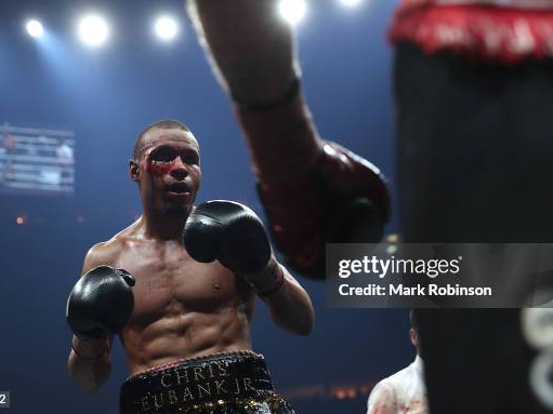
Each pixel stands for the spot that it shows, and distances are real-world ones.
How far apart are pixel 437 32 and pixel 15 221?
739 cm

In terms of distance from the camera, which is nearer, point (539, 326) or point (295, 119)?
point (539, 326)

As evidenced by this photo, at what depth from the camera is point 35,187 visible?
7280 millimetres

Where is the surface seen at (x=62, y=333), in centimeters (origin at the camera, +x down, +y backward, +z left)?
(140, -766, 237)

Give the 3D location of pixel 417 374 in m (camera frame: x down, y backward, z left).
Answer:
(0.93, -3.85, -0.78)

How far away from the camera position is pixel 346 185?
103 centimetres

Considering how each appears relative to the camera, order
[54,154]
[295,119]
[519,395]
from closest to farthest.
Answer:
[519,395] → [295,119] → [54,154]

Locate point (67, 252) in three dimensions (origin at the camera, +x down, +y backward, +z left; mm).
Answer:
(512, -7798, 2354)

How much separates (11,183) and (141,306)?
5.01 meters

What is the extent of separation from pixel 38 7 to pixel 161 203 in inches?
207

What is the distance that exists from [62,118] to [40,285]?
1879 mm

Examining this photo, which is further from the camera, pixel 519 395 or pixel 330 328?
pixel 330 328

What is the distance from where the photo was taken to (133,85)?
779cm

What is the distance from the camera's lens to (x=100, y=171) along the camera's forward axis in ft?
25.7

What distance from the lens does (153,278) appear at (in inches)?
107

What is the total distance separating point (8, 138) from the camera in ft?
23.1

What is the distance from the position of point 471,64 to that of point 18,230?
7.49m

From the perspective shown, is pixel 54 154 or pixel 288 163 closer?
pixel 288 163

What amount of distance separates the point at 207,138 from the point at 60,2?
2.18m

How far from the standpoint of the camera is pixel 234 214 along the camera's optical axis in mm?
1936

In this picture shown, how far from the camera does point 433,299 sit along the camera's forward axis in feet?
2.73

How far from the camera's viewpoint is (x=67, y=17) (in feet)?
23.9

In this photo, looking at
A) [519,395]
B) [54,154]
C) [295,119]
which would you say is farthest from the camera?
[54,154]
